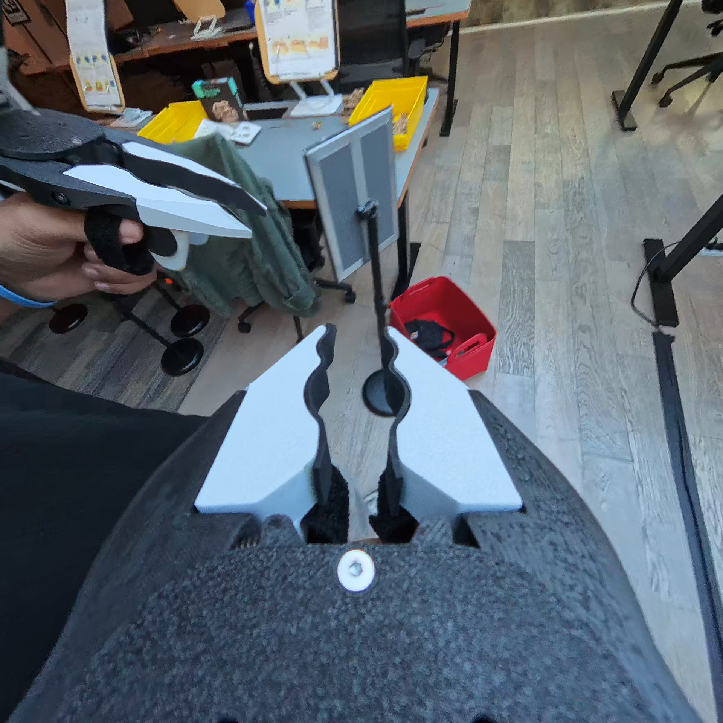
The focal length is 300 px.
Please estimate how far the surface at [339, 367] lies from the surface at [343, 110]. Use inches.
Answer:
~43.4 in.
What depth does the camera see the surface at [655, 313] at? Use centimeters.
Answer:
~140.6 cm.
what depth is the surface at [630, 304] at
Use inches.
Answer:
~57.8 in.
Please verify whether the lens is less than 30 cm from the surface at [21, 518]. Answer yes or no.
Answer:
Yes.
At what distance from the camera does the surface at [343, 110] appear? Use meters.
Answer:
~1.240 m.
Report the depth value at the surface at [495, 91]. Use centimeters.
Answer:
~274.6 cm.
